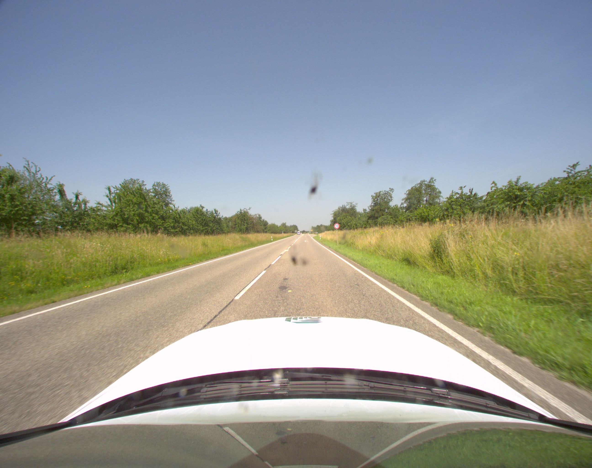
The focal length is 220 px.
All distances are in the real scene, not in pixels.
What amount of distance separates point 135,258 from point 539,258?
15.1 m

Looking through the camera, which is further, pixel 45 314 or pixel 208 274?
pixel 208 274

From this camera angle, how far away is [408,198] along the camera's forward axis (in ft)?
164

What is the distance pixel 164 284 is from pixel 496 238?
10408mm

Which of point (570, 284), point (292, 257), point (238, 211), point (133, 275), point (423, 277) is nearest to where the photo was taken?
point (570, 284)

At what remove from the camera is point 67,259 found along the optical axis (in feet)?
27.2

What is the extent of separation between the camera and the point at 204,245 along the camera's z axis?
761 inches

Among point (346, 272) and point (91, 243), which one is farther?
point (91, 243)

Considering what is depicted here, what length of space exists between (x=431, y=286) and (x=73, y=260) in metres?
12.5

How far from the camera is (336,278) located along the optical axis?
745 cm

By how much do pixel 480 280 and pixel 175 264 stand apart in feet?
43.2

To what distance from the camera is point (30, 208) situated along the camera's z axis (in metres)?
14.4

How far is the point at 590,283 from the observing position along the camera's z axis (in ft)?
12.0

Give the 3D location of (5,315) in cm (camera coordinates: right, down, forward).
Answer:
(-601, 167, 452)

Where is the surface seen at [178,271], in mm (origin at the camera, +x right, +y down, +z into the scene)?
(-5313, 1681, 9629)

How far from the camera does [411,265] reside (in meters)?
9.48

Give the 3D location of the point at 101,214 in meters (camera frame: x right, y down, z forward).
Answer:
(-19.76, -1.78, 22.04)

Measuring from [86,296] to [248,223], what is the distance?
5939cm

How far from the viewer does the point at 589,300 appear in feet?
12.0

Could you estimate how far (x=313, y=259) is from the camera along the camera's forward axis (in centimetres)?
1282

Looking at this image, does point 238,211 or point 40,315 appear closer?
point 40,315

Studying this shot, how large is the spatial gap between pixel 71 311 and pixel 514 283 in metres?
9.80

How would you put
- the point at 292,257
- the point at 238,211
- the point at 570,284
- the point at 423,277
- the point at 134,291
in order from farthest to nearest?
1. the point at 238,211
2. the point at 292,257
3. the point at 423,277
4. the point at 134,291
5. the point at 570,284
